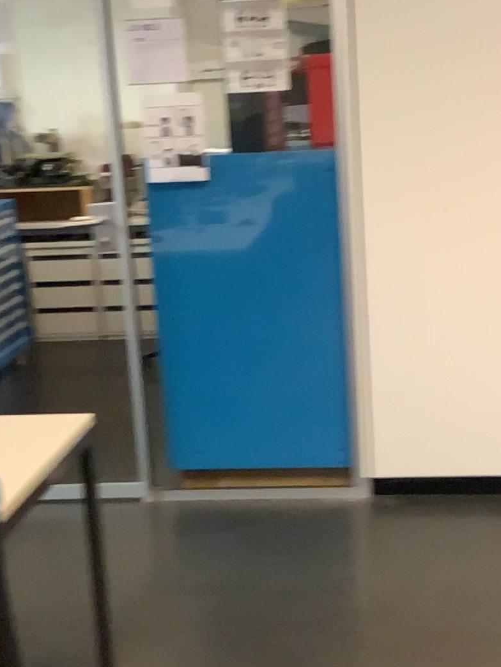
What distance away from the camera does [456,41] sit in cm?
326

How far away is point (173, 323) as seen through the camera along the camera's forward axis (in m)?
3.68

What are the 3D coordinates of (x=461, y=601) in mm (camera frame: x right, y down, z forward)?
(596, 759, 2892)

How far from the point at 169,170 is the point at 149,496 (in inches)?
47.1

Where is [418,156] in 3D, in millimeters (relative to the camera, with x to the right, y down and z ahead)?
(559, -592, 3377)

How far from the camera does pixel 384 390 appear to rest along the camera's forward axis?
3593 mm

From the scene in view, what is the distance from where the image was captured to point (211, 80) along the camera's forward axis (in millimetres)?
3418

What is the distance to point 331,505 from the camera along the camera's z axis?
364 cm

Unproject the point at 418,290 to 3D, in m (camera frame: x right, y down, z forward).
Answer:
(0.58, -0.15, 3.49)

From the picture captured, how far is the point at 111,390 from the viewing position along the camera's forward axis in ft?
16.0

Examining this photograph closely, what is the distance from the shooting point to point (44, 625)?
2950mm

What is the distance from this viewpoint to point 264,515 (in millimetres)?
3610

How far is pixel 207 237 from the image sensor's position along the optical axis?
3.58 m

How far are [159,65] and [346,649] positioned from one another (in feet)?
6.43

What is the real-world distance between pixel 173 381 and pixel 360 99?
3.94 feet
